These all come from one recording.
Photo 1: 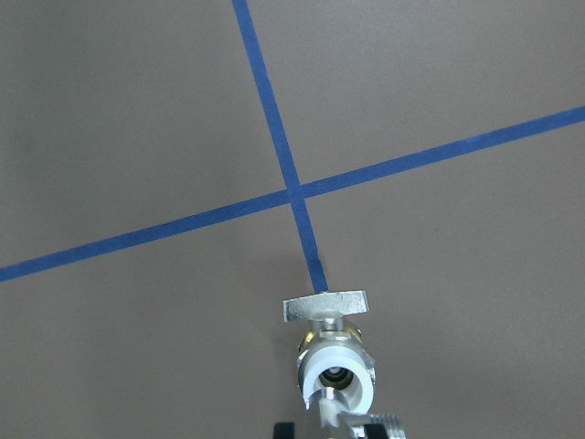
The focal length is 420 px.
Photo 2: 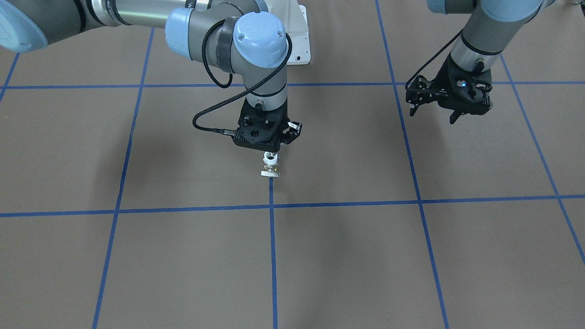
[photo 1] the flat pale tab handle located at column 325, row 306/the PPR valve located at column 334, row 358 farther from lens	flat pale tab handle
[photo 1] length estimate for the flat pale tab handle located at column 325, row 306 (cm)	4.8
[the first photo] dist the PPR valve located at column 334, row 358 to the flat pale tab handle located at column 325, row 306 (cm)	4.2
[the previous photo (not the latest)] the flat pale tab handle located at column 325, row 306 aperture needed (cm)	1.2
